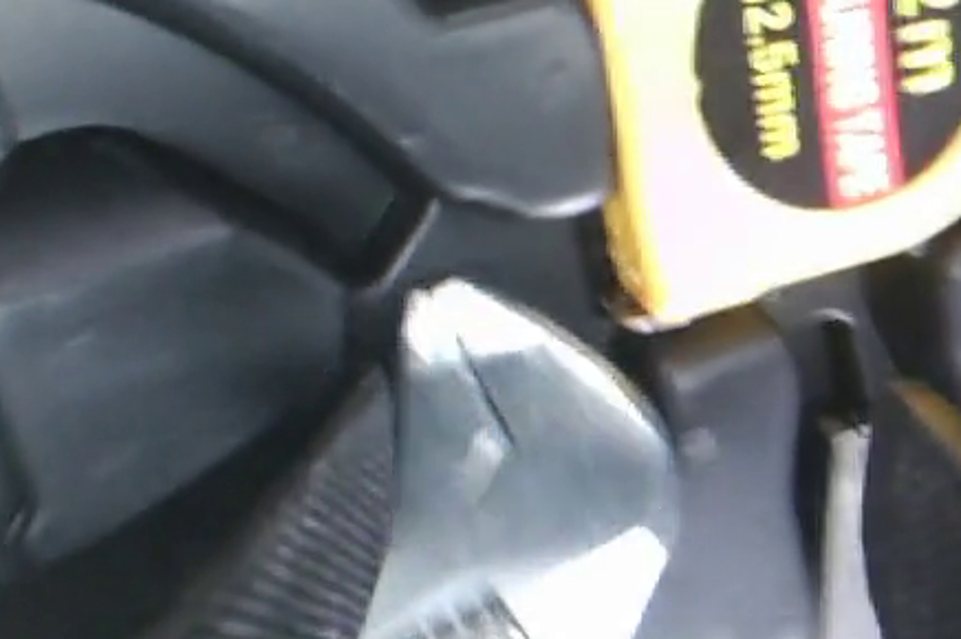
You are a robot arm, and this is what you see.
Input: In this image, is the yellow tape measure less than 100 millimetres from the tips of the fingers? Return a boolean.
Output: True
